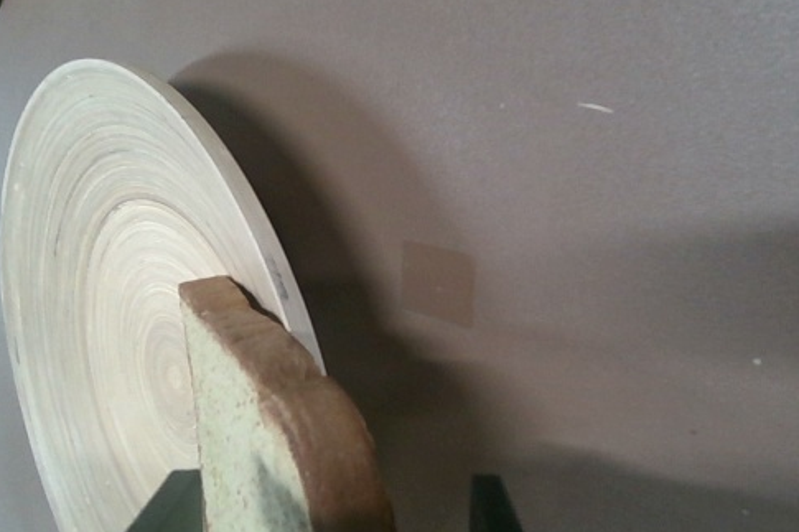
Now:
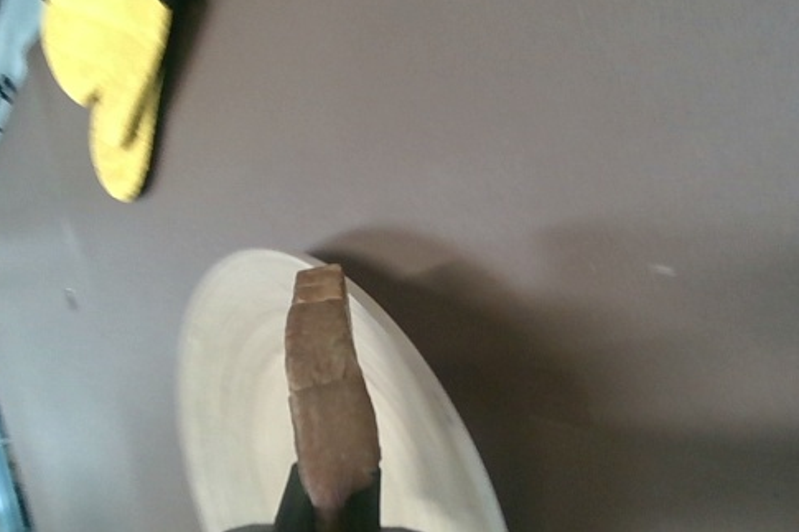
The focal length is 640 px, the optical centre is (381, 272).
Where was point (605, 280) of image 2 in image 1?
[518, 124]
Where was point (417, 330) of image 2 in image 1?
[279, 189]
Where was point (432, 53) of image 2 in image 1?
out of view
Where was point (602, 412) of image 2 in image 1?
[488, 307]
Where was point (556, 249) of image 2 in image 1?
[459, 79]
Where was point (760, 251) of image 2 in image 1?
[740, 82]
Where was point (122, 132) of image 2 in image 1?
out of view
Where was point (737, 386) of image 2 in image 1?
[670, 280]
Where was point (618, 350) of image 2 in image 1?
[521, 223]
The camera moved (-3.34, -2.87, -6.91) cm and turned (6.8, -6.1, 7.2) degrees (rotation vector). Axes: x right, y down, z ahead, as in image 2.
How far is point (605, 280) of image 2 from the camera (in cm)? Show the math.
Same point in image 1: (518, 124)
Lens distortion: small
Without the rotation = (518, 124) rotated by (-6.8, 6.1, -7.2) degrees = (572, 179)
Shift in y = 179 − 280 = -101 px
Pixels from centre = 179 − 272 = -93 px
Depth = (focal length × move down − pixels from centre × move ahead) / shift = (640 × (-2.87) − (-93) × (-6.91)) / (-101) = (-1836.8 − 642.63) / (-101) = -2479.43 / (-101) = 24.5 cm
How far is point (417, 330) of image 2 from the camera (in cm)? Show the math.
Same point in image 1: (279, 189)
Lens distortion: small
Without the rotation = (279, 189) rotated by (-6.8, 6.1, -7.2) degrees = (344, 275)
Shift in x = 344 − 417 = -73 px
Pixels from centre = 344 − 381 = -37 px
Depth = (focal length × move right − pixels from centre × move ahead) / shift = (640 × (-3.34) − (-37) × (-6.91)) / (-73) = (-2137.6 − 255.67) / (-73) = -2393.27 / (-73) = 32.8 cm
